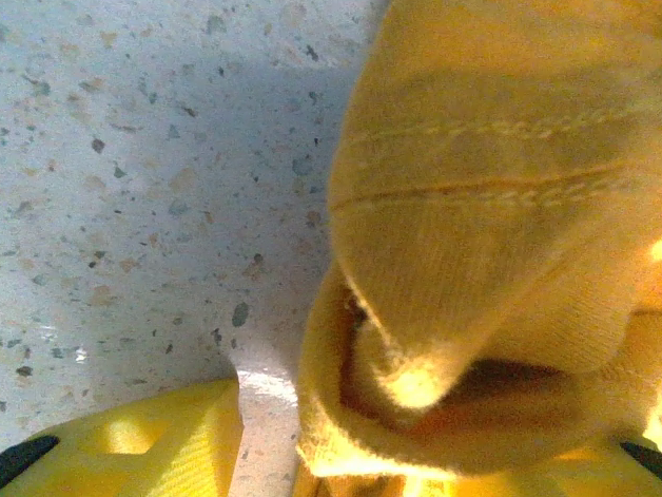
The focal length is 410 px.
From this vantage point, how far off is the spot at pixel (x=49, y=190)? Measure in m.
0.068

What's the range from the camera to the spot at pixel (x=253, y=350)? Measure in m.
0.088

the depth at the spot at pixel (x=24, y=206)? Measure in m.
0.068

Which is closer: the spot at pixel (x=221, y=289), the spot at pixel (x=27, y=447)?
spot at pixel (x=27, y=447)

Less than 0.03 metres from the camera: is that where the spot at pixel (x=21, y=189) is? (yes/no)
no

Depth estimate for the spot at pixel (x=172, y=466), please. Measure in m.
0.058

